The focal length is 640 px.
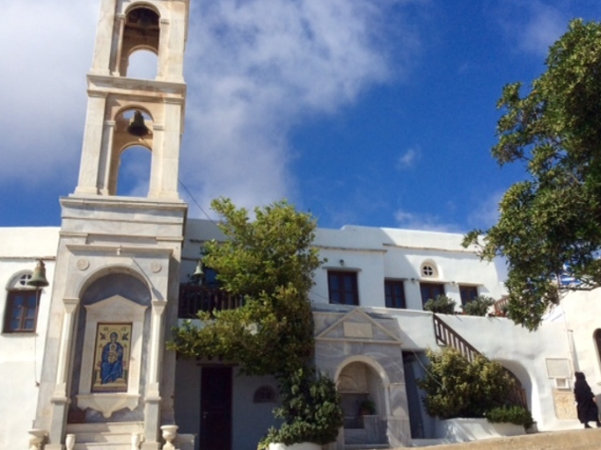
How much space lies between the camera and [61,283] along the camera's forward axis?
15503 millimetres

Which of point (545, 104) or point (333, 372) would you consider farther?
point (333, 372)

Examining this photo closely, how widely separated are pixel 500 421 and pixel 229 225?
8.62 meters

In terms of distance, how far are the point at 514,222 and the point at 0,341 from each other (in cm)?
1416

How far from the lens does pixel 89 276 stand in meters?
15.5

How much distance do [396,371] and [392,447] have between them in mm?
2020

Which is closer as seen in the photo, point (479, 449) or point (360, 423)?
point (479, 449)

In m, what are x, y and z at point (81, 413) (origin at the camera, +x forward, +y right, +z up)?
(14.45, -4.99, -4.30)

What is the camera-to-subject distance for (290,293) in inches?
614

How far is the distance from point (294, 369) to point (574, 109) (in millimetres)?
8928

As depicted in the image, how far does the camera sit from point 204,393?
17286mm

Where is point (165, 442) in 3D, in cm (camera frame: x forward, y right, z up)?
(1442, -305, -493)

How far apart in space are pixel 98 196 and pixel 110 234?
3.79 feet

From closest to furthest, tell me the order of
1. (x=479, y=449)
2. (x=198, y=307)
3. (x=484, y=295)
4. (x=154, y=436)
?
(x=479, y=449) < (x=154, y=436) < (x=198, y=307) < (x=484, y=295)

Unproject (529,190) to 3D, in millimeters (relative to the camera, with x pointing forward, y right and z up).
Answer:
(12171, 4331, 658)

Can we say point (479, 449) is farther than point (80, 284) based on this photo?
No

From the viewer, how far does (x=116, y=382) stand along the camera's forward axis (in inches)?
585

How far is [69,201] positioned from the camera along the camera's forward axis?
53.9 ft

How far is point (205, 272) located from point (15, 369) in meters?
5.92

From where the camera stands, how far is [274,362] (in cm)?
1576

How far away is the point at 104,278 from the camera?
15.9 m

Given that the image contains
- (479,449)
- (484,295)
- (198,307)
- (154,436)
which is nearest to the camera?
(479,449)

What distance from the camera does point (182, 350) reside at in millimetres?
15312
